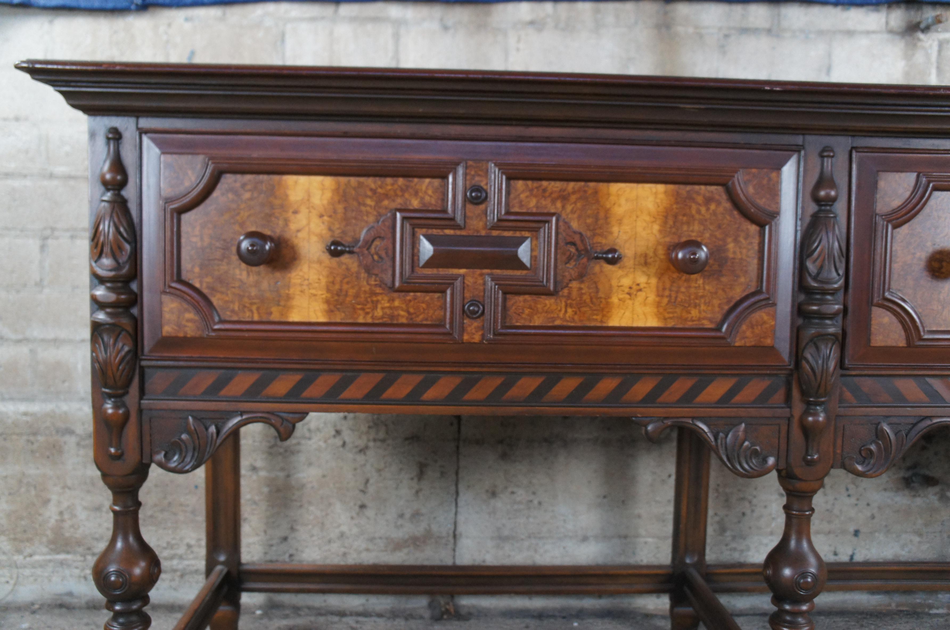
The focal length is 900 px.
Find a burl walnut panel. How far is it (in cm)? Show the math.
Pixel: (301, 248)
Endpoints: (181, 248), (440, 208)
Span in the image = sqrt((440 - 181)**2 + (248 - 208)**2) = 262 px
True span ~ 20.9 cm
Distance = focal length * true span / span in the image = 900 * 20.9 / 262 = 71.8 cm
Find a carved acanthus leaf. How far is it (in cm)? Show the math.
Pixel: (213, 436)
Endpoints: (152, 459), (304, 414)
Span in the image = sqrt((304 - 152)**2 + (459 - 414)**2) = 159 px
True span ~ 12.9 cm
Distance = focal length * true span / span in the image = 900 * 12.9 / 159 = 73.0 cm
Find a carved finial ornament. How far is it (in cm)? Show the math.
Pixel: (112, 295)
Endpoints: (112, 127), (115, 457)
Span in the image = sqrt((115 - 112)**2 + (457 - 127)**2) = 330 px
True span ~ 26.1 cm
Distance = focal length * true span / span in the image = 900 * 26.1 / 330 = 71.2 cm
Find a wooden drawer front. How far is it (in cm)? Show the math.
Pixel: (472, 239)
Endpoints: (154, 229), (790, 249)
Span in the image = sqrt((790 - 154)**2 + (249 - 229)**2) = 636 px
True span ~ 51.2 cm
Distance = focal length * true span / span in the image = 900 * 51.2 / 636 = 72.5 cm
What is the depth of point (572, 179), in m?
0.723
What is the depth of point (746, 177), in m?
0.730
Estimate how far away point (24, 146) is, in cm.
107.2
